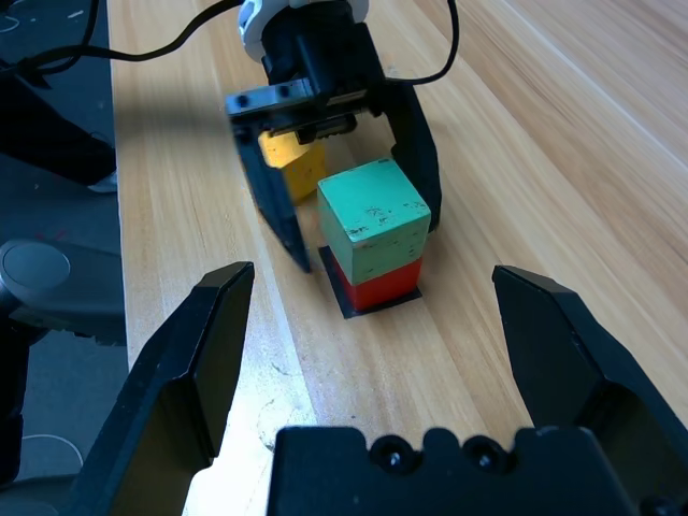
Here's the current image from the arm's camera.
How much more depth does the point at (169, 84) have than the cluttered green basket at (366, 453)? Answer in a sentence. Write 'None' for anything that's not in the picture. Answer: None
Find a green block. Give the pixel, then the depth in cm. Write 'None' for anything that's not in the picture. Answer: (377, 216), 20.1cm
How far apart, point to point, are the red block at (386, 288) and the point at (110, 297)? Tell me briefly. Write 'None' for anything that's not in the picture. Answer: Looks like 33.6cm.
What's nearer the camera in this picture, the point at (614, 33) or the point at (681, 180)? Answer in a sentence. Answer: Pretty sure it's the point at (681, 180).
